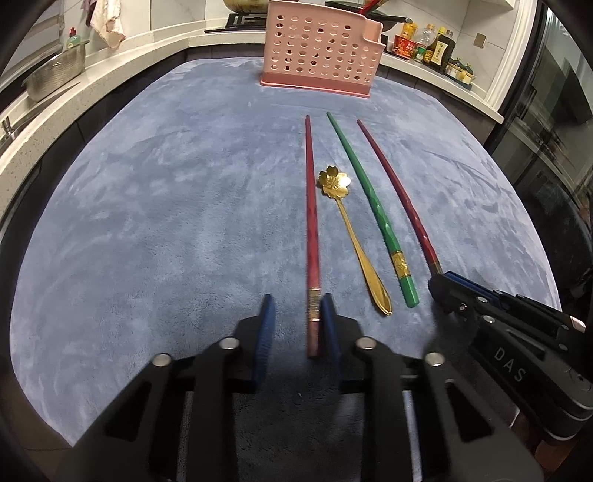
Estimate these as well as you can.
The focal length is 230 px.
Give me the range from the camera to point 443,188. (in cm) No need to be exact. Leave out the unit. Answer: 21
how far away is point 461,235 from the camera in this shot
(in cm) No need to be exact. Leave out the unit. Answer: 17
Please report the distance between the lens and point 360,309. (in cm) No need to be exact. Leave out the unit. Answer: 13
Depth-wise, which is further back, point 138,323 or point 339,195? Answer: point 339,195
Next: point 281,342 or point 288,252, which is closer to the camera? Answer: point 281,342
